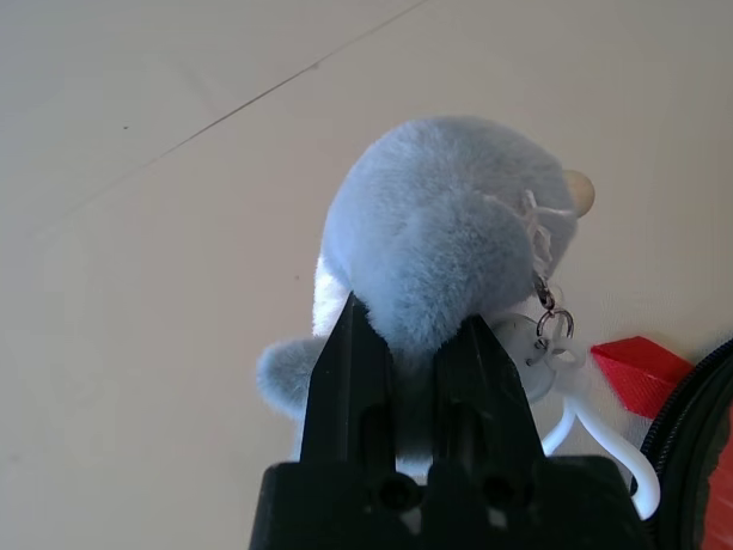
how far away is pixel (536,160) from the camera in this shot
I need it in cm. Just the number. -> 12.3
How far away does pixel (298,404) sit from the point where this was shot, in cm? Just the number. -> 11.0
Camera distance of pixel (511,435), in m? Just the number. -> 0.072
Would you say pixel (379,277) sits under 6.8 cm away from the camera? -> no
